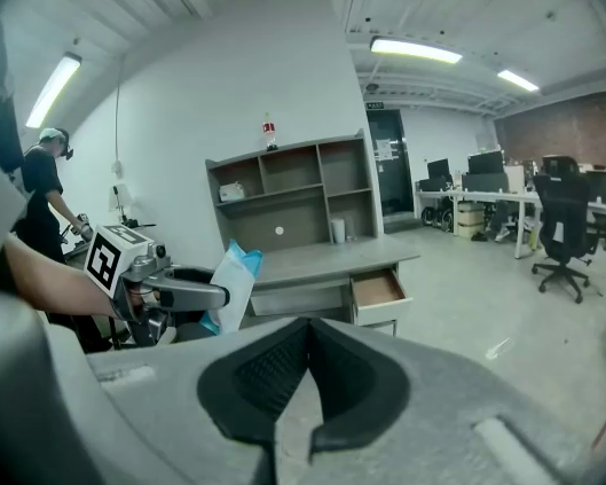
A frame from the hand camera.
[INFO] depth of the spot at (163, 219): 106.9 cm.
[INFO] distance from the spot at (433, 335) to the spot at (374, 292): 76.4 cm.
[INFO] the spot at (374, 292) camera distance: 68.8 cm.
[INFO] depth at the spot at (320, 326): 10.0 cm.
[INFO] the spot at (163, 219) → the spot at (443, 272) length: 264.9 cm.
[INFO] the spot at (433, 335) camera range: 93.7 cm.
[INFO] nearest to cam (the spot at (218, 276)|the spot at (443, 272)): The spot at (218, 276).
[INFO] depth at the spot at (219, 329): 20.6 cm.
